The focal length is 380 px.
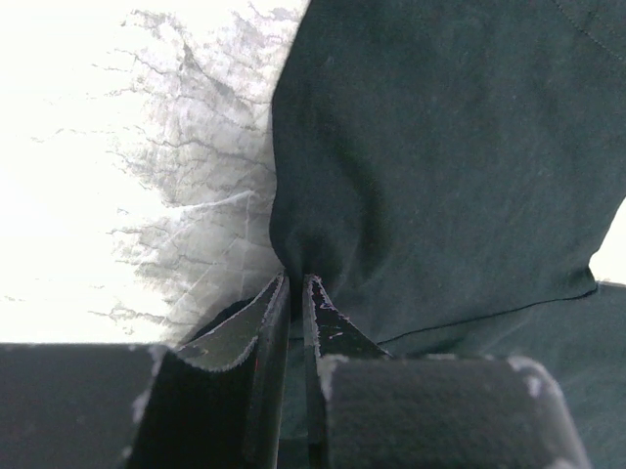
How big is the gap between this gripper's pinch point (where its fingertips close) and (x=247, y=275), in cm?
2.3

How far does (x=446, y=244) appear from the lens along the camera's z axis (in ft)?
0.61

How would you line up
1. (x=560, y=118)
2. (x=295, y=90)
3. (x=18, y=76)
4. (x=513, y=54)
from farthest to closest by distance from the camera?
(x=560, y=118) → (x=513, y=54) → (x=295, y=90) → (x=18, y=76)

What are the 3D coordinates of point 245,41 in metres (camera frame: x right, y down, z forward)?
(-0.021, -0.064, 0.124)

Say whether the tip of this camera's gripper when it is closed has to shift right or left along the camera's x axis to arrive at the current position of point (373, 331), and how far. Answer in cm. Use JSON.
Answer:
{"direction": "right", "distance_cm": 3.6}

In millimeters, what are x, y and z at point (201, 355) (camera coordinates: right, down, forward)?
(-21, 22, 72)

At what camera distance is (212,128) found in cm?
13.2

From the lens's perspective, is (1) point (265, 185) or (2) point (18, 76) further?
(1) point (265, 185)

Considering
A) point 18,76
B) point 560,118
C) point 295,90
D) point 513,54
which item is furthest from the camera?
point 560,118

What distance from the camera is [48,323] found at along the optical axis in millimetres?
140

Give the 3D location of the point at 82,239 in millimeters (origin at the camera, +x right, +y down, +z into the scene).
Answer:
(-80, 1, 132)

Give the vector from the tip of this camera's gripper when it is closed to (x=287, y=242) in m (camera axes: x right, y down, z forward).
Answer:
(-0.004, -0.015, 0.005)

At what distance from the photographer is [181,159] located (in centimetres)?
13.2

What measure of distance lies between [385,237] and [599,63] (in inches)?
4.96

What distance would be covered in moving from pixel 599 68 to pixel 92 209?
0.22 meters

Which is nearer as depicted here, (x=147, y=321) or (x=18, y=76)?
(x=18, y=76)

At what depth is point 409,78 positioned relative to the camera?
0.15 meters

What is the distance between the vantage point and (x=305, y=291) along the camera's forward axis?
0.12m

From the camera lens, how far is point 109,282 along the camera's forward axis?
14.1 centimetres

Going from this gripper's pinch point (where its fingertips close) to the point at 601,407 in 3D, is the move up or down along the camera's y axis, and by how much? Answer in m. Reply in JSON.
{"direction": "down", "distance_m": 0.120}

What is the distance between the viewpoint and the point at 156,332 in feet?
0.51

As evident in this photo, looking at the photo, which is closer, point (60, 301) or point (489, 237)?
point (60, 301)

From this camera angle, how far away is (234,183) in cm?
14.2

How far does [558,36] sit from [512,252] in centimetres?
10.3

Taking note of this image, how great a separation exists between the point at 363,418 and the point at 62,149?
0.13 metres

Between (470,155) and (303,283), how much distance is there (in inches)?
3.90

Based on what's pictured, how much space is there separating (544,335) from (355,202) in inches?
6.79
